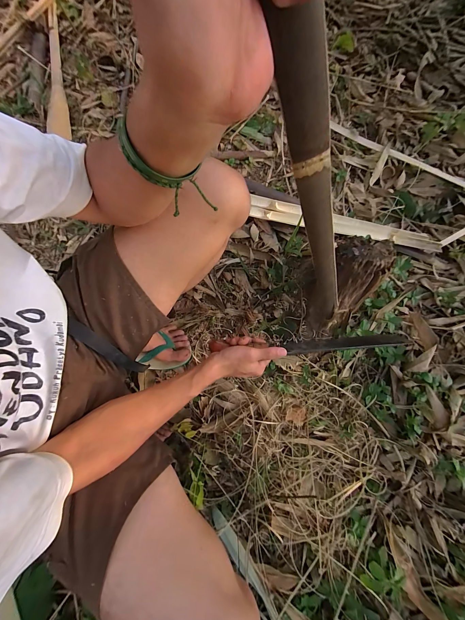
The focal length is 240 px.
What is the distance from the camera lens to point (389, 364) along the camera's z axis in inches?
25.93

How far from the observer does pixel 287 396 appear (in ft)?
2.049

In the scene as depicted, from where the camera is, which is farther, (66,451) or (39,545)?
(66,451)

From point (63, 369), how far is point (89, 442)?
0.355ft

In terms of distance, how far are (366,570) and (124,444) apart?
584 mm

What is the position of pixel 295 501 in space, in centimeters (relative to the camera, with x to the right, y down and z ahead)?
(14.7, 44.9, 57.1)

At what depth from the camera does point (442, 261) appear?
0.798 meters

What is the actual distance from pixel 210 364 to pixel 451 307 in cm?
79.6

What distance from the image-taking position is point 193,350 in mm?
658

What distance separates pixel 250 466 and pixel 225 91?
65.4cm

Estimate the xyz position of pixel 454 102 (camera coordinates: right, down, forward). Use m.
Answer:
(0.881, -0.821, 0.963)

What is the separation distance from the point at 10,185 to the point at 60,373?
0.244 metres

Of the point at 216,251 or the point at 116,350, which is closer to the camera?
the point at 216,251

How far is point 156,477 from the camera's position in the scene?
1.182ft

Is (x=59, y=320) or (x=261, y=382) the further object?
(x=261, y=382)

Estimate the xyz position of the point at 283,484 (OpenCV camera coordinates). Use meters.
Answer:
(0.123, 0.419, 0.583)

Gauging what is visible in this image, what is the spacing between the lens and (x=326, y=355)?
64.7cm

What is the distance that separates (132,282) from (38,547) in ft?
1.029

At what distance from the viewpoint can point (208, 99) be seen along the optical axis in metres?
0.117

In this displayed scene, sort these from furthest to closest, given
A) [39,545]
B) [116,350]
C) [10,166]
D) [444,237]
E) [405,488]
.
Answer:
1. [444,237]
2. [405,488]
3. [116,350]
4. [39,545]
5. [10,166]

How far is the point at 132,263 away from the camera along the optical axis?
351mm

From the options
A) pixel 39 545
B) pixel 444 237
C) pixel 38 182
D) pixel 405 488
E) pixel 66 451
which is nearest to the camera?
pixel 38 182

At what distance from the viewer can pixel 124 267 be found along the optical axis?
0.355 m
